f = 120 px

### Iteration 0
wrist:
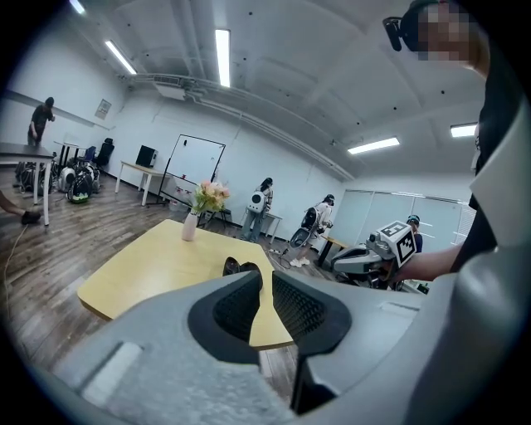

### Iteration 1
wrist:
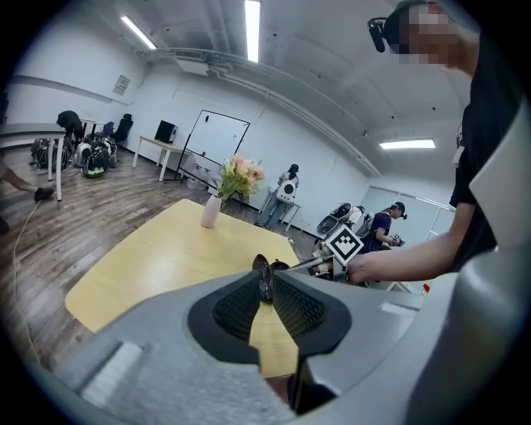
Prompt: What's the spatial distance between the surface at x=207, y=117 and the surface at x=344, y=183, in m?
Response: approximately 4.37 meters

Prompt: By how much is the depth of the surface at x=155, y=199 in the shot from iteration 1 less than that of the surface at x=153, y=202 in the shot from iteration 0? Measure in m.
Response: 0.78 meters

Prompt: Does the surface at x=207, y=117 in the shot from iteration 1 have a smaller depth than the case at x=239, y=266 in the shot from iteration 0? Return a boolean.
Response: false

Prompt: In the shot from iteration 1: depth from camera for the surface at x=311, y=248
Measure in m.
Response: approximately 3.19 meters

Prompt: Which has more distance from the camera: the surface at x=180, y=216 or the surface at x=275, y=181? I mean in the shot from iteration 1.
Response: the surface at x=275, y=181

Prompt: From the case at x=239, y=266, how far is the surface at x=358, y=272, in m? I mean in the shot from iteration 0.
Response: approximately 0.43 meters

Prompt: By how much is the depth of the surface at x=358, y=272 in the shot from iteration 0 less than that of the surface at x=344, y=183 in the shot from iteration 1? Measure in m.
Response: 3.55 meters

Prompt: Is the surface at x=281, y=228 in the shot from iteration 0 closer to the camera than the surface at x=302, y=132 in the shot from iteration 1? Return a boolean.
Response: false

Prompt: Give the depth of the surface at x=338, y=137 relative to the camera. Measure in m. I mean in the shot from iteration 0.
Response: approximately 3.49 meters

